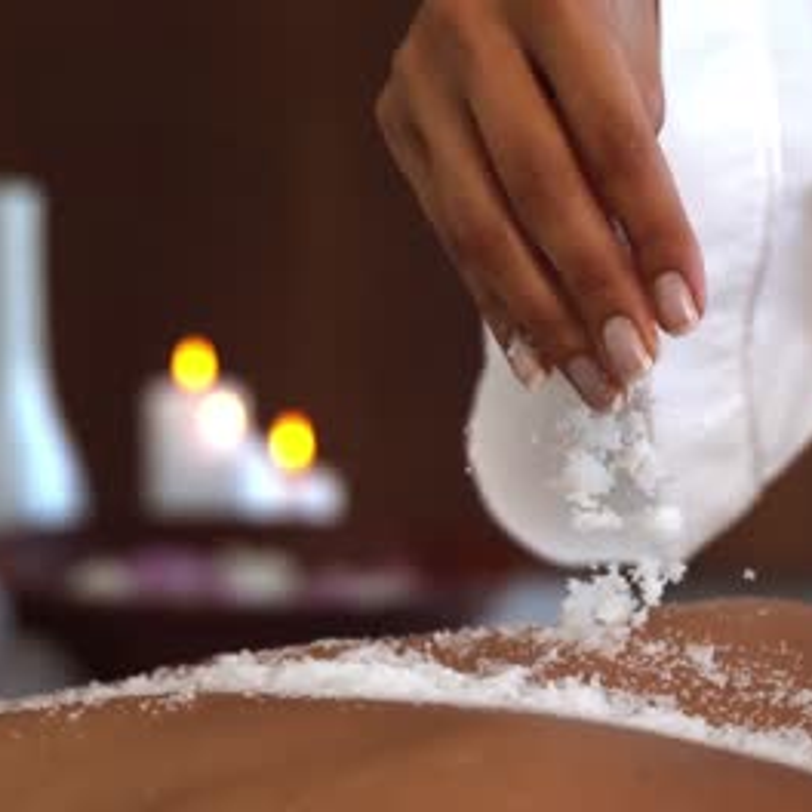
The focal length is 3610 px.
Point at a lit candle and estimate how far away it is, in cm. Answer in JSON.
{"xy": [195, 438], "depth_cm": 181.1}
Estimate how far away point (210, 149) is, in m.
2.537
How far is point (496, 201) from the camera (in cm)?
78.2
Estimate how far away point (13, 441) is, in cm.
175.8
